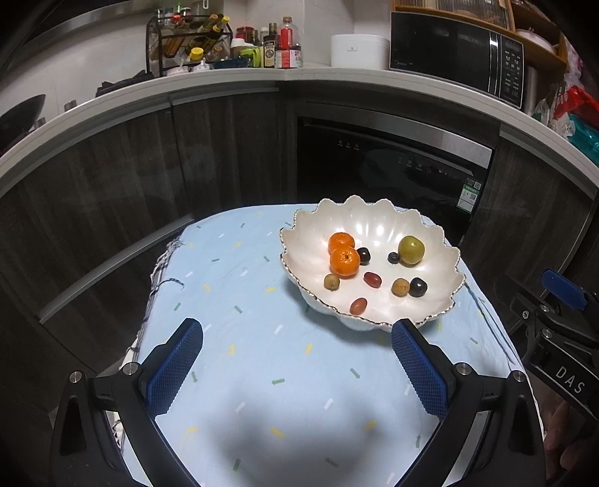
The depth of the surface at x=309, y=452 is 17 centimeters.
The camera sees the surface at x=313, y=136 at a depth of 66 centimeters.
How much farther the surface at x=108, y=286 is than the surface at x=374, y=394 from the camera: 25 centimeters.
